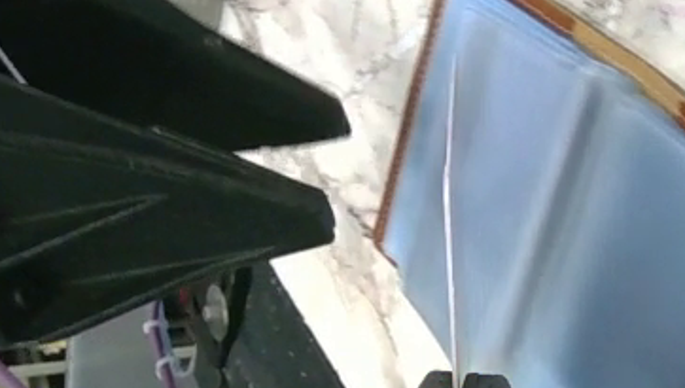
closer to viewer the point at 491,146 vs the point at 316,44: point at 491,146
depth excess of the point at 105,311 over the point at 2,137 (centimeters): 3.5
farther one between the point at 313,377 and the point at 523,205: point at 313,377
